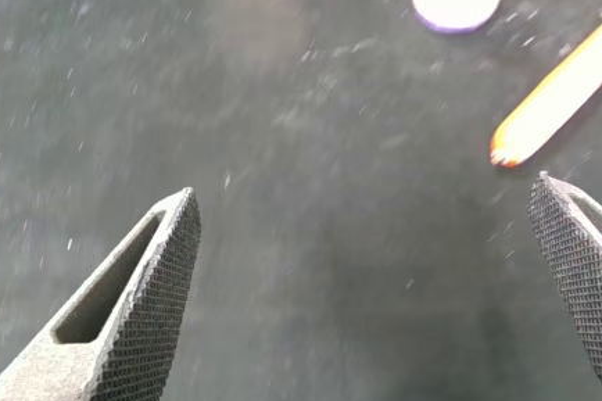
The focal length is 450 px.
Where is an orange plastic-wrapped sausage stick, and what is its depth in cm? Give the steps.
Position in the image: (563, 90)
Endpoints: (553, 70), (584, 102)
Apparent size = sqrt((584 - 553)^2 + (102 - 70)^2) = 45 px
Actual size: about 3.0 cm
Distance from the camera = focal length * actual size / apparent size = 450 * 3.0 / 45 = 30.0 cm
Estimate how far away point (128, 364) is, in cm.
8.4
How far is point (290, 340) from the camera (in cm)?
25.1
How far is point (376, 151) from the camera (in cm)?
30.1
